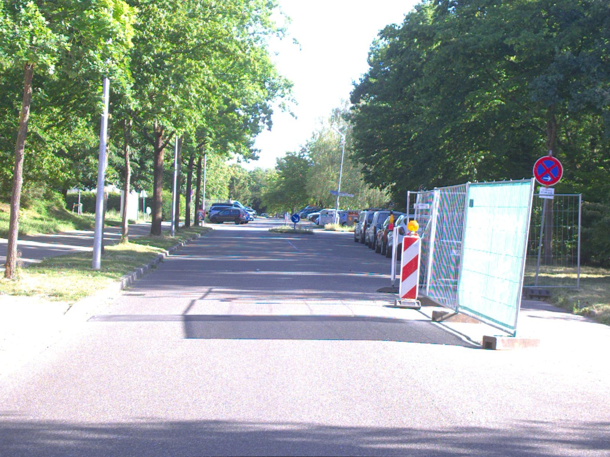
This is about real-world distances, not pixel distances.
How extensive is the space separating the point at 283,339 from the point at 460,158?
34.1 metres

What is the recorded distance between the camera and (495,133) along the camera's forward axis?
46940 millimetres

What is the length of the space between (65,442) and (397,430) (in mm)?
2332

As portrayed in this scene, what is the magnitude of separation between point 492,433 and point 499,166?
41340 millimetres

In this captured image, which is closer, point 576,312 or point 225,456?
point 225,456

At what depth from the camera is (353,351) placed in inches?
567

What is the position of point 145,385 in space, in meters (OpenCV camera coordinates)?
(-1.41, 1.37, 11.52)

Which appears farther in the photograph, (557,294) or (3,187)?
(3,187)

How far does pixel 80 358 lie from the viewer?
1347cm

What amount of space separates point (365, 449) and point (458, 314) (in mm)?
10209

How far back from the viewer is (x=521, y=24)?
114 ft

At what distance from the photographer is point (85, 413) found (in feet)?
32.3

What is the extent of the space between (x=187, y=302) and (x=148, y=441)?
1281cm

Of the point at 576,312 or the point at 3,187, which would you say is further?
the point at 3,187

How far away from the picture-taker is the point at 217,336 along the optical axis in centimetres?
1582

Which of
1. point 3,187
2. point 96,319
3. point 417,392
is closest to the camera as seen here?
point 417,392

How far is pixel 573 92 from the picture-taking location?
36.7 m

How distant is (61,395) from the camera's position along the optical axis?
1080 centimetres

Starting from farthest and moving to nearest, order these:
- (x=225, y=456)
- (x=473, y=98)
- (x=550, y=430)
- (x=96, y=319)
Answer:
(x=473, y=98) > (x=96, y=319) > (x=550, y=430) > (x=225, y=456)

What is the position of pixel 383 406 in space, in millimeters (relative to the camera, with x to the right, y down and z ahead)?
(623, 1405, 10395)

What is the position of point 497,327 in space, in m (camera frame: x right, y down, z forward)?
(2.69, 1.37, 18.28)

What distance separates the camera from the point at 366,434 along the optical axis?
29.8 ft

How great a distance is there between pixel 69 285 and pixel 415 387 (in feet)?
38.2
